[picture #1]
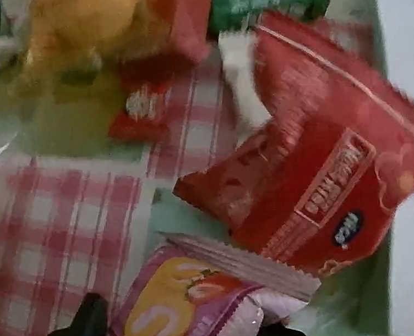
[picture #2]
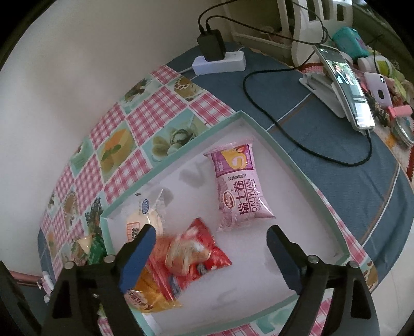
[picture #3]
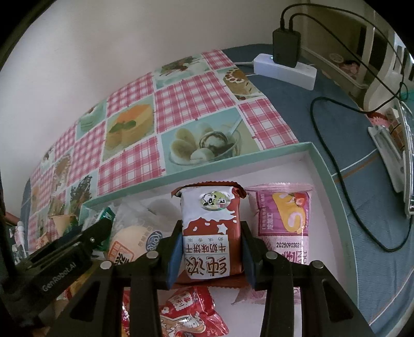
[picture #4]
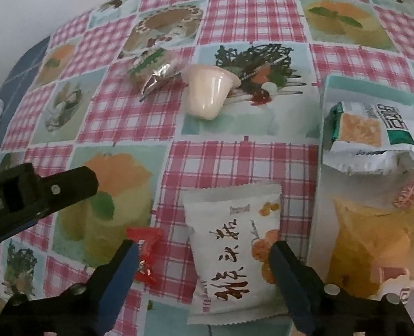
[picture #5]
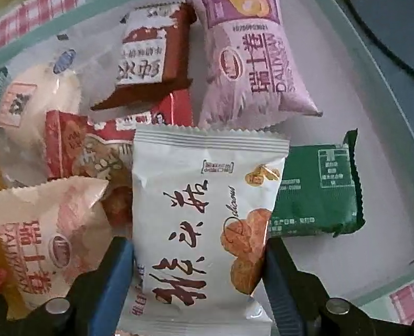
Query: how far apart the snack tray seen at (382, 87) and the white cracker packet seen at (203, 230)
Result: 0.130 meters
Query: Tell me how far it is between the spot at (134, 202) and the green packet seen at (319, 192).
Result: 0.084 meters
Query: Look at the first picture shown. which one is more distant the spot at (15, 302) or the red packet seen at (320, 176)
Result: the spot at (15, 302)
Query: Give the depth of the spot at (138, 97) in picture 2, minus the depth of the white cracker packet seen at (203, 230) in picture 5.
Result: 0.218 meters
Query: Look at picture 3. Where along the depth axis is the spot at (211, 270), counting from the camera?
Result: 0.090 meters
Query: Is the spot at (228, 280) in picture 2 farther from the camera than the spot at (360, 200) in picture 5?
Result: yes
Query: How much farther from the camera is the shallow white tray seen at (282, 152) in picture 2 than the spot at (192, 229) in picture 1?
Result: 0.030 meters
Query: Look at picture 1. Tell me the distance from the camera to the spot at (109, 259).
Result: 0.138 meters
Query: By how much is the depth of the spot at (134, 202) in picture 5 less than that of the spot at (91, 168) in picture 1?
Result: 0.029 meters
